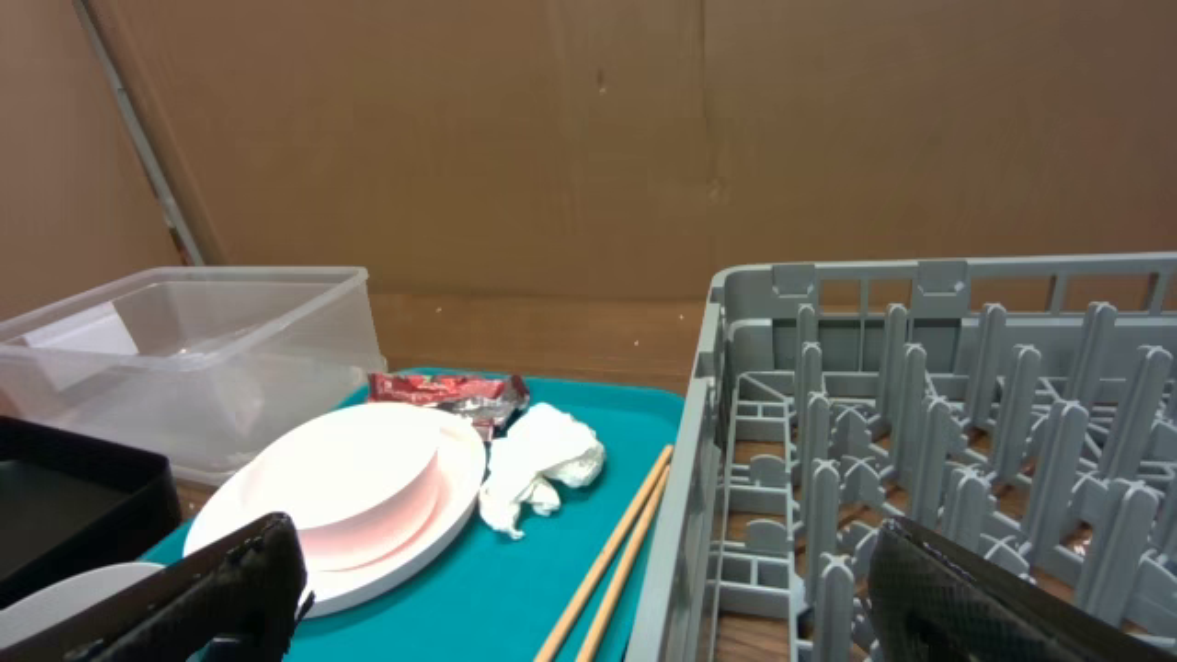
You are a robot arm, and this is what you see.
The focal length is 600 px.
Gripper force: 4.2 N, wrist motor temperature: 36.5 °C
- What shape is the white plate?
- Round and flat
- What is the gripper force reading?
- 4.2 N
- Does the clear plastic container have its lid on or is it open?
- It is open, with no lid on top.
- Give me the longest visible dimension of the tissue at pixel column 543, row 466.
- around 8.5 centimetres
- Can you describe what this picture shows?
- A gripper is over a teal tray holding a white plate and bowl, a red and silver wrapper, a crumpled tissue and two wooden sticks, with a grey dish rack on the right and clear and black containers on the left.
